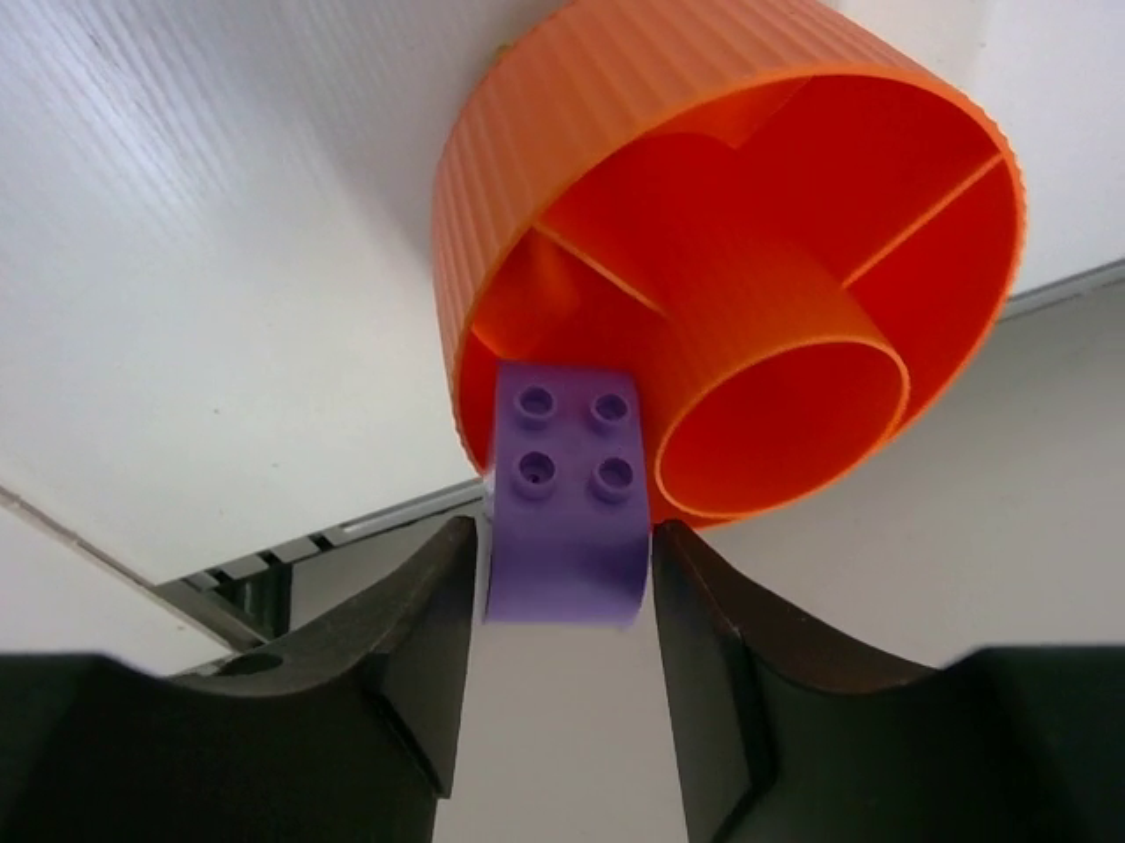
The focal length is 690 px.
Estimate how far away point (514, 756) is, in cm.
32.9
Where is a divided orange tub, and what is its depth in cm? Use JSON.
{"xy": [721, 201], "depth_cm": 17.3}
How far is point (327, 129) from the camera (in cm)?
19.8
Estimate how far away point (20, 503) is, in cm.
27.3
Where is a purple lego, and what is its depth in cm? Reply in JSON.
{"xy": [568, 455], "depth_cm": 14.1}
